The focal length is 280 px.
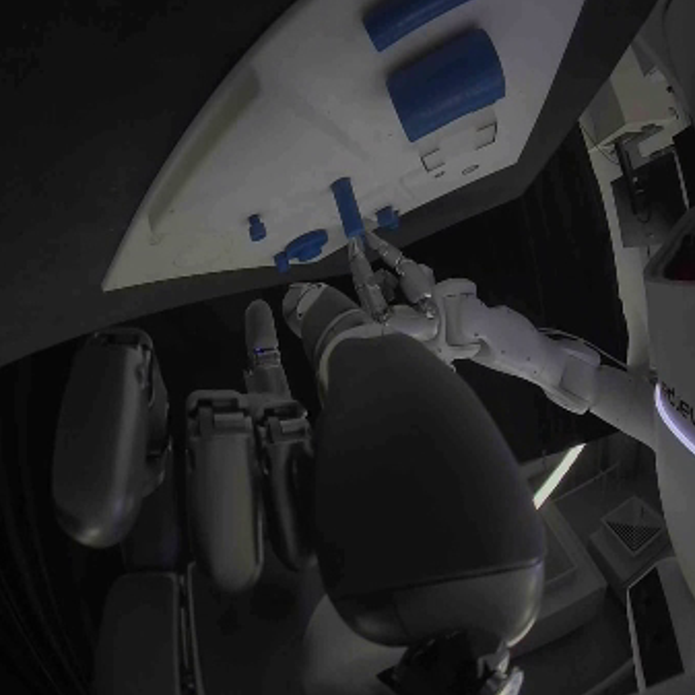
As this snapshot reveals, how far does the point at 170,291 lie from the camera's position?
320mm

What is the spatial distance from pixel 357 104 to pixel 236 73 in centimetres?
8.2

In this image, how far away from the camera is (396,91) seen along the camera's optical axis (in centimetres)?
13.0

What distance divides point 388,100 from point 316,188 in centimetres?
8.1

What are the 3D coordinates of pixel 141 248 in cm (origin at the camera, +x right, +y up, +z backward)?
(-16.4, 6.6, -18.0)

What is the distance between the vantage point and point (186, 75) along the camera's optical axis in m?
0.090

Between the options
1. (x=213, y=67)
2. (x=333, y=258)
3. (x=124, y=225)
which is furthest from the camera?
(x=333, y=258)

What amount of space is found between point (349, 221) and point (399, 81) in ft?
0.327

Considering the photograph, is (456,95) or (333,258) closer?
(456,95)

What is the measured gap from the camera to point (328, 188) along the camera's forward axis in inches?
8.67

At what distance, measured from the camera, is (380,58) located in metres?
0.120

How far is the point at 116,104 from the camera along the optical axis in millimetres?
78

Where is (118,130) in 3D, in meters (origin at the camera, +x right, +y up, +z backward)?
(-0.108, 0.086, -0.091)

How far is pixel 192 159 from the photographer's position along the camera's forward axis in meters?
0.121

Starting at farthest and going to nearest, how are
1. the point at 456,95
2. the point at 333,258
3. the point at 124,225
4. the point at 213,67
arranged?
the point at 333,258 → the point at 124,225 → the point at 456,95 → the point at 213,67

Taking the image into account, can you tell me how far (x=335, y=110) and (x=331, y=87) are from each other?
0.020 meters

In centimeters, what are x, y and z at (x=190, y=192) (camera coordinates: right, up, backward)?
(-8.9, 7.3, -13.5)

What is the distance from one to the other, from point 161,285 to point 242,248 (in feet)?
0.358

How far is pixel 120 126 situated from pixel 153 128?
0.018 meters

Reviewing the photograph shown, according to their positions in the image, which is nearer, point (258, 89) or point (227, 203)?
point (258, 89)

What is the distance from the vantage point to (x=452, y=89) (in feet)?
0.388

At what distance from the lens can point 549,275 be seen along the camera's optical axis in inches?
50.38

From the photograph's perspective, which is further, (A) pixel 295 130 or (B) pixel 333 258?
(B) pixel 333 258
